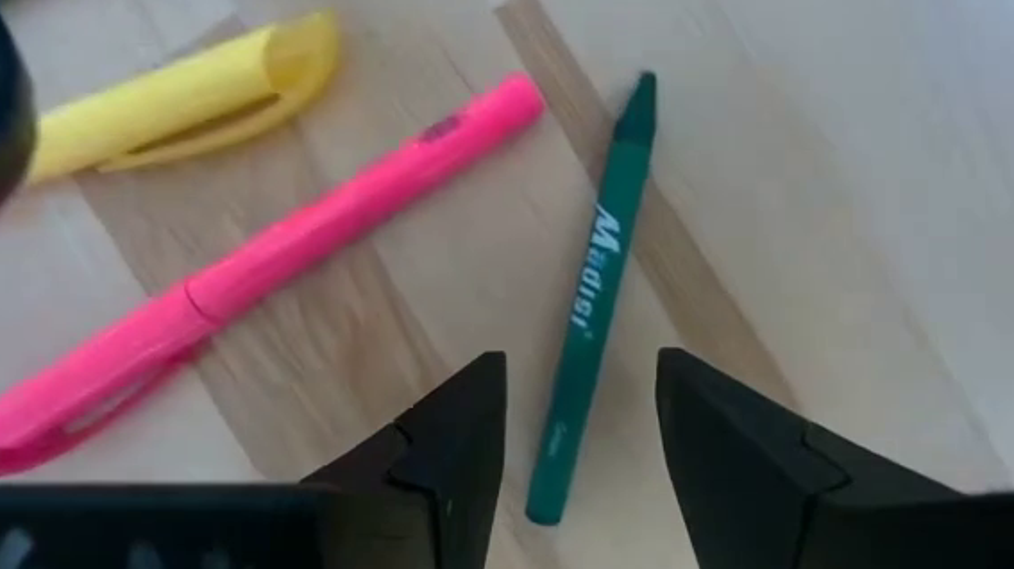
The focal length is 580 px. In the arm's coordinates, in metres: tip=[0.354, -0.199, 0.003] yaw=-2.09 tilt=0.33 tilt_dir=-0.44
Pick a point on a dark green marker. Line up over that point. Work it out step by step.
Dark green marker: at (591, 317)
Where the gripper would land: (584, 375)
Error right in the picture ≈ 0.002 m
Error up in the picture ≈ 0.011 m
Picture right, in the arm's axes = (cos(yaw), sin(yaw)) = (cos(-2.09), sin(-2.09)) = (-0.496, -0.868)
Picture up, in the arm's axes = (-sin(yaw), cos(yaw)) = (0.868, -0.496)
Move = error right × picture right + error up × picture up = 0.002 × (-0.496, -0.868) + 0.011 × (0.868, -0.496) = (0.009, -0.007) m
Target = tip + move = (0.354, -0.199) + (0.009, -0.007) = (0.363, -0.206) m
Distance to move = √(0.009² + (-0.007)²) = 0.011 m
Lined up already (within 0.02 m)? 0.011 < 0.02, so yes
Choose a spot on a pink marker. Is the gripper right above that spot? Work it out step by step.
Pink marker: at (242, 272)
Where the gripper would land: (584, 375)
Error right in the picture ≈ -0.066 m
Error up in the picture ≈ 0.020 m
Picture right, in the arm's axes = (cos(yaw), sin(yaw)) = (cos(-2.09), sin(-2.09)) = (-0.496, -0.868)
Picture up, in the arm's axes = (-sin(yaw), cos(yaw)) = (0.868, -0.496)
Move = error right × picture right + error up × picture up = -0.066 × (-0.496, -0.868) + 0.020 × (0.868, -0.496) = (0.050, 0.047) m
Target = tip + move = (0.354, -0.199) + (0.050, 0.047) = (0.404, -0.152) m
Distance to move = √(0.050² + 0.047²) = 0.069 m
Lined up (within 0.02 m)? 0.069 ≥ 0.02, so no
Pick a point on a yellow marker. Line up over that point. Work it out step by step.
Yellow marker: at (170, 102)
Where the gripper would land: (584, 375)
Error right in the picture ≈ -0.076 m
Error up in the picture ≈ 0.052 m
Picture right, in the arm's axes = (cos(yaw), sin(yaw)) = (cos(-2.09), sin(-2.09)) = (-0.496, -0.868)
Picture up, in the arm's axes = (-sin(yaw), cos(yaw)) = (0.868, -0.496)
Move = error right × picture right + error up × picture up = -0.076 × (-0.496, -0.868) + 0.052 × (0.868, -0.496) = (0.083, 0.040) m
Target = tip + move = (0.354, -0.199) + (0.083, 0.040) = (0.437, -0.159) m
Distance to move = √(0.083² + 0.040²) = 0.092 m
Lined up already (within 0.02 m)? 0.092 ≥ 0.02, so no
